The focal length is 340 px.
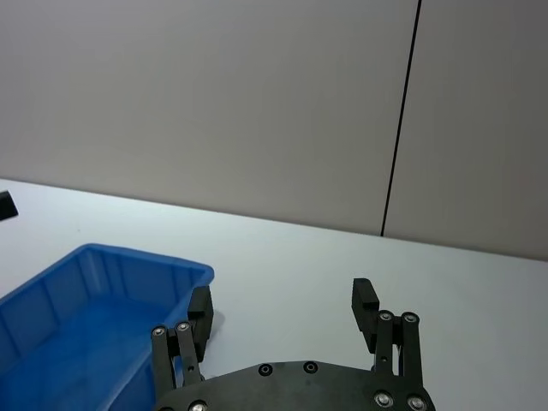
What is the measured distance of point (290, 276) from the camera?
0.47 m

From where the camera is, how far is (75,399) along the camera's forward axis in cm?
30.5

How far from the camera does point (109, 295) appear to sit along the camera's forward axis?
0.42 metres

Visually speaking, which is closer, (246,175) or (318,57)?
(318,57)

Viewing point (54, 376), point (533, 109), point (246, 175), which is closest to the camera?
point (54, 376)

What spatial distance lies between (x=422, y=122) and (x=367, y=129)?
0.251ft

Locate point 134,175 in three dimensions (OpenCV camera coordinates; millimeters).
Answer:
(-279, -62, 677)

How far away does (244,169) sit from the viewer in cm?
60.1

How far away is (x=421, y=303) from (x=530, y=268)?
201 millimetres

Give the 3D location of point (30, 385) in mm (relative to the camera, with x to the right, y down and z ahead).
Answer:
(-228, 170, 315)

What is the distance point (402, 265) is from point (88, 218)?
54.4cm

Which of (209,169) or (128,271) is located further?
(209,169)

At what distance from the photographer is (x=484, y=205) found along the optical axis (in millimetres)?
500

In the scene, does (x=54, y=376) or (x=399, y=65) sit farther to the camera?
(x=399, y=65)

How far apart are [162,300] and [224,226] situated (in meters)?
0.21

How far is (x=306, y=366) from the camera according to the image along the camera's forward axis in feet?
0.34

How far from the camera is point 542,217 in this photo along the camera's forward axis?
1.573ft

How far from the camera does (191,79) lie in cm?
56.0

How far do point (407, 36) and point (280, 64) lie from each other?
17.9 cm

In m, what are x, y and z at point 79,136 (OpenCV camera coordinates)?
(-0.390, -0.140, 0.676)

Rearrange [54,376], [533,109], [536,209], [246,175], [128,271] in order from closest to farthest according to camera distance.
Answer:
[54,376] → [128,271] → [533,109] → [536,209] → [246,175]

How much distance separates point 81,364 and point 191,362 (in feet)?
0.94

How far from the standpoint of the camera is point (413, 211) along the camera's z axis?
0.54m
